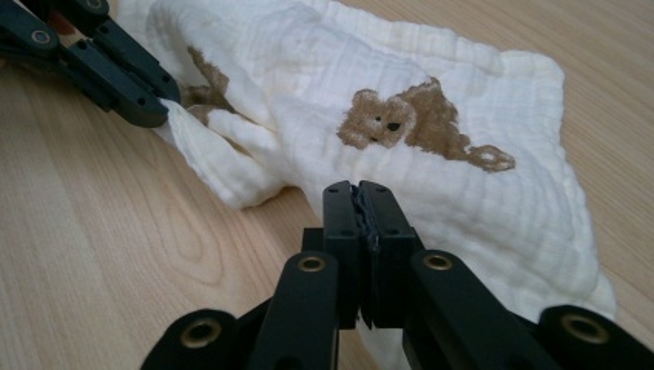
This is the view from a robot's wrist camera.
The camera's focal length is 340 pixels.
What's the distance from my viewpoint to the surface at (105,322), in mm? about 126 mm
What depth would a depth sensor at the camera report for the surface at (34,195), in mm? about 152 mm
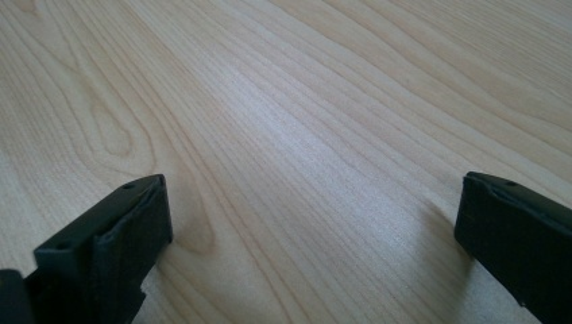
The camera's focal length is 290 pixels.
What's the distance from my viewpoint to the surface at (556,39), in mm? about 136 mm
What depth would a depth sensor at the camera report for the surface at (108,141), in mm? about 112 mm
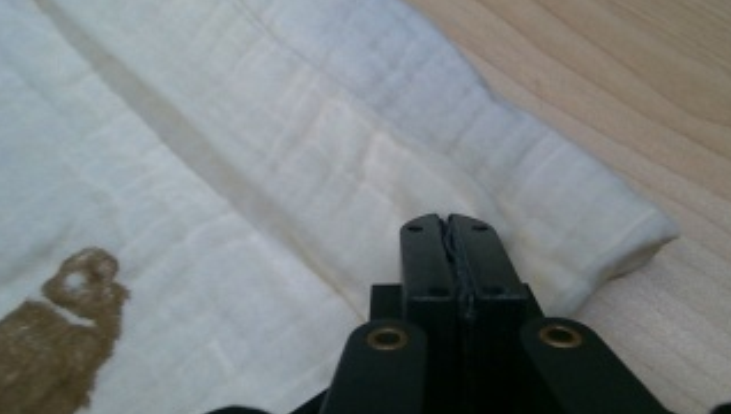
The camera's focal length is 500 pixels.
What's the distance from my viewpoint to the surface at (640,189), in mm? about 122 mm
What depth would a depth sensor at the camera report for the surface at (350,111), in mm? about 134 mm
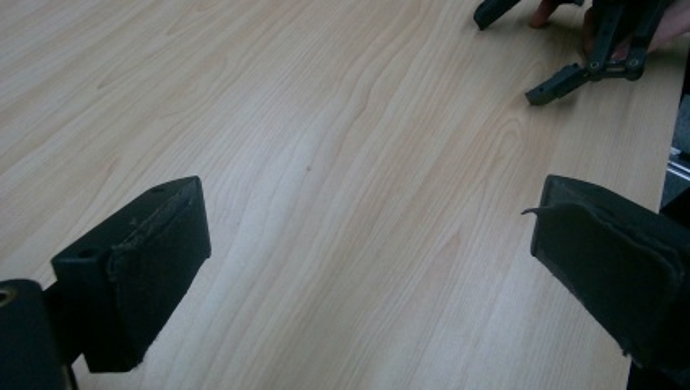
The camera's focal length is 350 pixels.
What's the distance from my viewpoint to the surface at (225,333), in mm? about 206 mm
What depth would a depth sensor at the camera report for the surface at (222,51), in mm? about 305 mm
